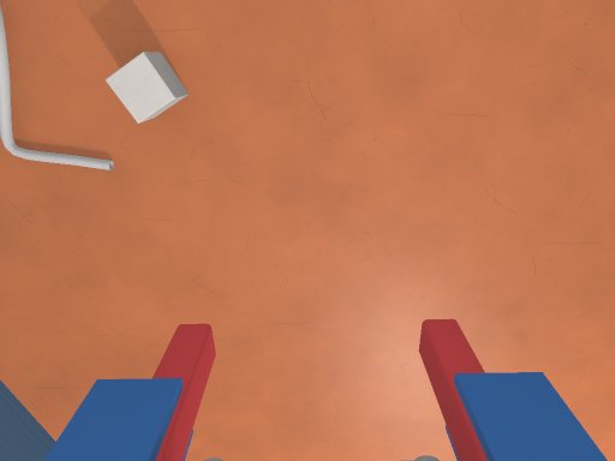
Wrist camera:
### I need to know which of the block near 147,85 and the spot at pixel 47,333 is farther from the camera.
spot at pixel 47,333

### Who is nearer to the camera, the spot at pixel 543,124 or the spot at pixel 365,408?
spot at pixel 543,124

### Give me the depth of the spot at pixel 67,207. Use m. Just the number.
0.273

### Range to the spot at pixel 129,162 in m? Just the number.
0.259

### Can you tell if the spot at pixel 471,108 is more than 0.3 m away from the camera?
no

